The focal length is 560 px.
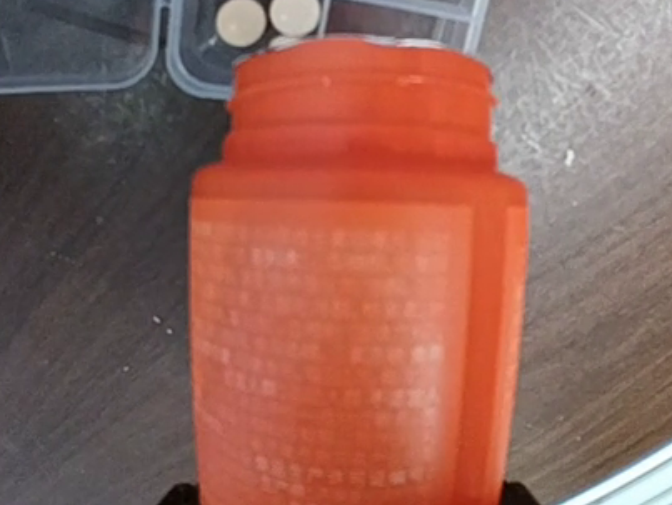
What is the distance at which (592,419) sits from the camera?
20.0 centimetres

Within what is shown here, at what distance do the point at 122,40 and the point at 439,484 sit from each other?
12.0 cm

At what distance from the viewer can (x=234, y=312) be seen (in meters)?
0.070

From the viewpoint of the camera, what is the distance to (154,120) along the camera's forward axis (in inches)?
5.38

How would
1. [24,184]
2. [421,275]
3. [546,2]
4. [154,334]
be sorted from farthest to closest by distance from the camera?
[154,334]
[24,184]
[546,2]
[421,275]

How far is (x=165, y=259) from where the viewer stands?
6.29 inches

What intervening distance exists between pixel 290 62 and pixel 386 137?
16mm

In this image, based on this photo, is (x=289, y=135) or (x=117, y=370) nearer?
(x=289, y=135)

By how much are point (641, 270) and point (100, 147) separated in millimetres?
165

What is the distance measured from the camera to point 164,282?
0.539ft

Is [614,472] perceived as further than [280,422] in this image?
Yes

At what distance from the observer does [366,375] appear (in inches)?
2.55

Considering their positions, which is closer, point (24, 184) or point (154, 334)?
point (24, 184)

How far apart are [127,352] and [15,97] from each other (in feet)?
0.303

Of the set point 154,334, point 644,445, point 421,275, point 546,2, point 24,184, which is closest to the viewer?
point 421,275

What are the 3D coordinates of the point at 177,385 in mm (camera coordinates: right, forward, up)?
(-56, 190, -47)

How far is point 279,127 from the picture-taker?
0.232 feet

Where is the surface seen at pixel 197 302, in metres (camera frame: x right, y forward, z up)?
(-0.019, 0.077, -0.007)

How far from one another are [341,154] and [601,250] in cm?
12.0

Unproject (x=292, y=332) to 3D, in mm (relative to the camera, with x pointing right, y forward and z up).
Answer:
(-5, 66, -9)

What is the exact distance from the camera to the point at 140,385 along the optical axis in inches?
7.50

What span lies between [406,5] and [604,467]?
0.696 ft

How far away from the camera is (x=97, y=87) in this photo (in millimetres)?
131
